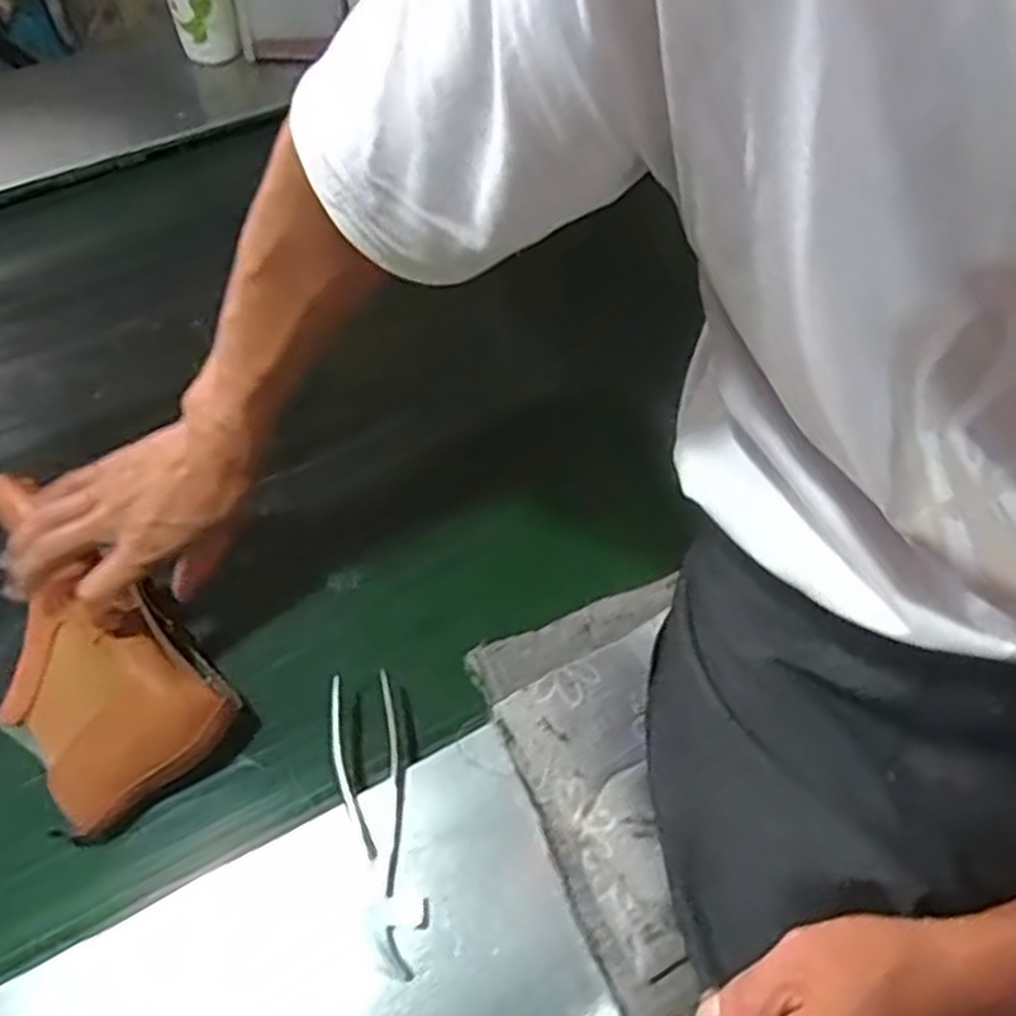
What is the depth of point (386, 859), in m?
0.56
